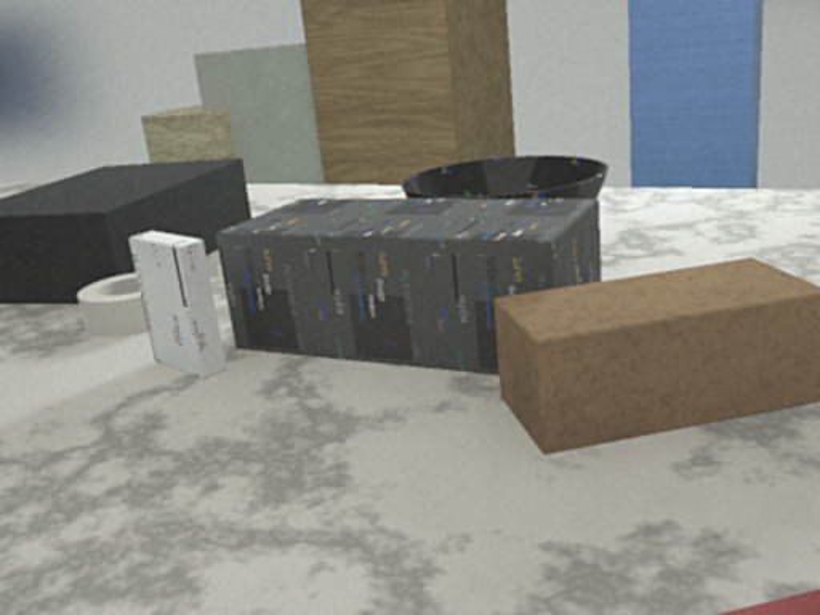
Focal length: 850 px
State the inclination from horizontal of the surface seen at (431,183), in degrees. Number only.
68
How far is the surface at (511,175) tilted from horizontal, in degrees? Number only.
66
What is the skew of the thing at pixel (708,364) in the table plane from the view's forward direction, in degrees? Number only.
81
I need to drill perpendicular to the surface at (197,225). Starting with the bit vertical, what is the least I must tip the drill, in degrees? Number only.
90
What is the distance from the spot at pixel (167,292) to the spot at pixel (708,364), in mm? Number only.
220
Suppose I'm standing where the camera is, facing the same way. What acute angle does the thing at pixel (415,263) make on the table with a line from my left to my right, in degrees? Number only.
26
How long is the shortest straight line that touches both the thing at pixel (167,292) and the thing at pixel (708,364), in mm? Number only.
127
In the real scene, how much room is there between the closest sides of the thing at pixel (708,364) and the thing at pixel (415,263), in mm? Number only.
6
